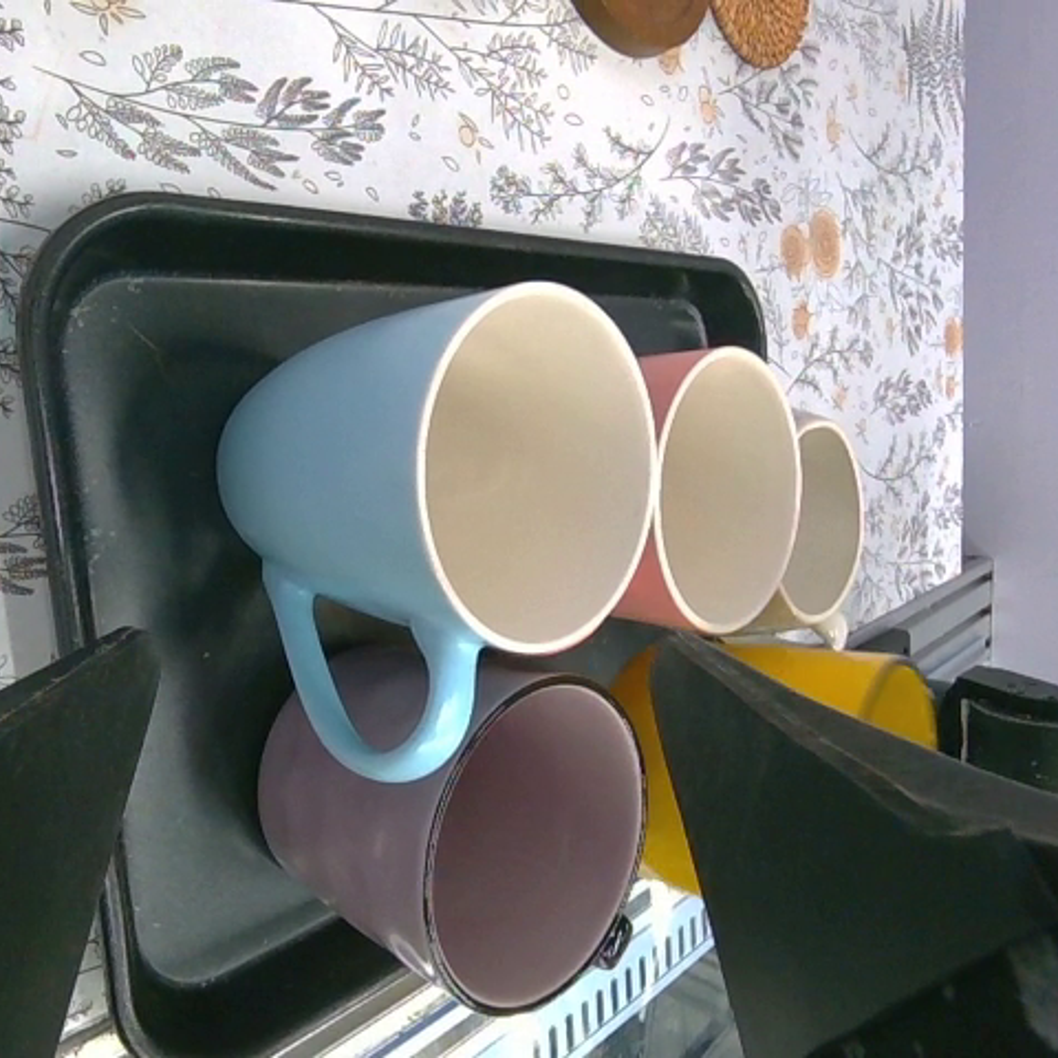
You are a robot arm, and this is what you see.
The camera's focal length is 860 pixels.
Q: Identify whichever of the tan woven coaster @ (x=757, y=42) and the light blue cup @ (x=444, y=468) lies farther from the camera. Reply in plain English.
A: Comparing how far the tan woven coaster @ (x=757, y=42) and the light blue cup @ (x=444, y=468) are from the camera, the farther is the tan woven coaster.
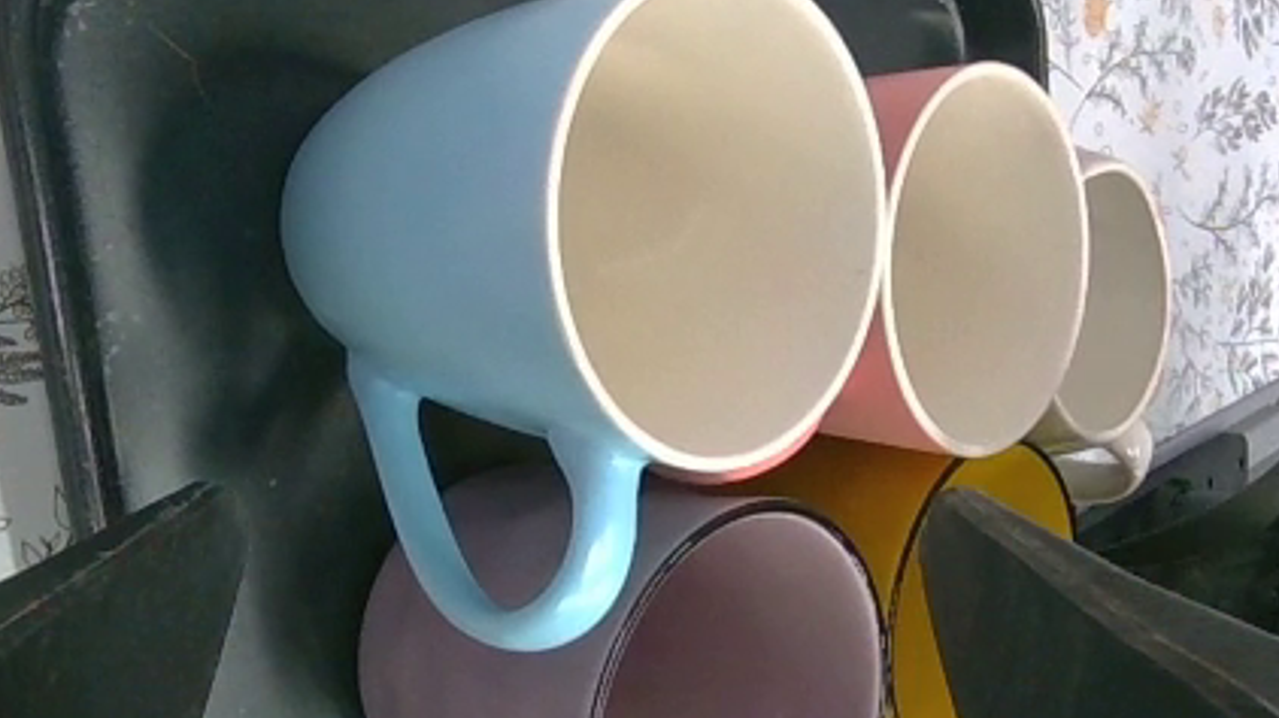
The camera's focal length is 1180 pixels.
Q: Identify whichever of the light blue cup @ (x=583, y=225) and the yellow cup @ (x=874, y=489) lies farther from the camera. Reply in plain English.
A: Comparing how far the light blue cup @ (x=583, y=225) and the yellow cup @ (x=874, y=489) are from the camera, the farther is the yellow cup.
